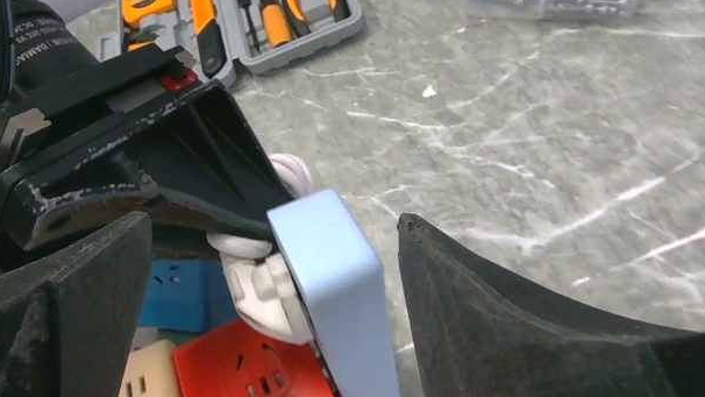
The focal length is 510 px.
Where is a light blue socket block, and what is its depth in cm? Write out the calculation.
Position in the image: (332, 257)
Edge pixels: (314, 331), (385, 303)
Size in the image = sqrt((385 - 314)^2 + (331 - 303)^2) = 76 px
Physical size ≈ 2.5 cm
Depth = focal length * physical size / size in the image = 510 * 2.5 / 76 = 16.8 cm
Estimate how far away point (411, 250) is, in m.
0.13
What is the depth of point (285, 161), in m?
0.23
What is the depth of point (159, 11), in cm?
55.5
